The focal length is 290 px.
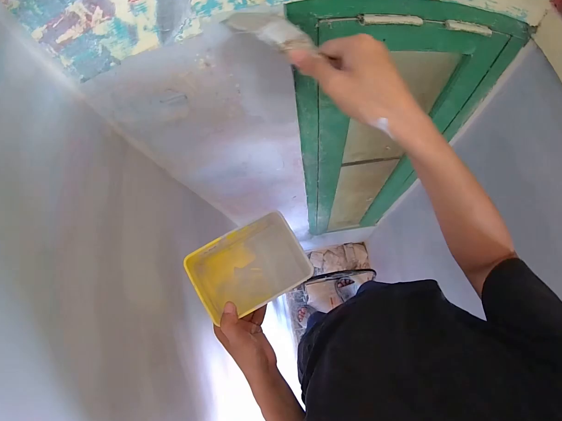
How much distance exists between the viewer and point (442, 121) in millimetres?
543

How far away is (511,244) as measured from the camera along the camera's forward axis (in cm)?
28.2

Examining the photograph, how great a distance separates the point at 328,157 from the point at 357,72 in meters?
0.47

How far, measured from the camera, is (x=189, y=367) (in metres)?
0.44

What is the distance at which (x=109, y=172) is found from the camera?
0.37 meters

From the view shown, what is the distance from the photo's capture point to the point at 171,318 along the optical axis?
0.44 meters

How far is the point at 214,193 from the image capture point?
761 mm

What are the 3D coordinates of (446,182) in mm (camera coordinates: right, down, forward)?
(160, -31, 242)

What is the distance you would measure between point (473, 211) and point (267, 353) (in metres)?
0.34

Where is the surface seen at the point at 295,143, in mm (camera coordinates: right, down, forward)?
(29, -137, 567)

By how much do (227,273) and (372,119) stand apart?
31.4 centimetres

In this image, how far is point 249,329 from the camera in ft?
1.36

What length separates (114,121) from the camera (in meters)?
0.37

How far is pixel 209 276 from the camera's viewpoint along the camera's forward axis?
414 millimetres

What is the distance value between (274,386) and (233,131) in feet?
1.39

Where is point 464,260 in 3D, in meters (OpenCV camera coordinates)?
(0.247, 0.062, 0.322)
